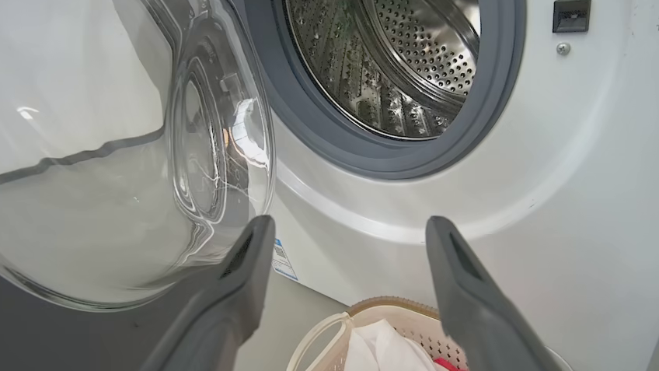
From where this photo was taken, how far away is the spot at pixel 591,15 in centimeters? Format: JSON
=> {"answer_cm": 24.4}
distance from camera to the spot at pixel 512,98 in centimeters? Format: JSON
=> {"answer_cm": 31.2}
Checking: how far is the spot at pixel 416,300 from my camera right now in centimeters? Format: JSON
=> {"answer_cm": 53.3}
Which one's nearer, the spot at pixel 287,20 or the spot at pixel 646,299? Format: JSON
=> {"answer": "spot at pixel 646,299"}
Looking at this photo, what's the depth of the spot at pixel 573,316 in centimeters? Format: JSON
=> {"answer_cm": 37.6}
Is the spot at pixel 340,337 less than 20 centimeters away from where the picture was taken? Format: JSON
=> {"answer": false}
Estimate the distance that separates the spot at pixel 340,337 and the spot at pixel 646,299. [centimeters] Format: JSON
=> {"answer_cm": 32.7}
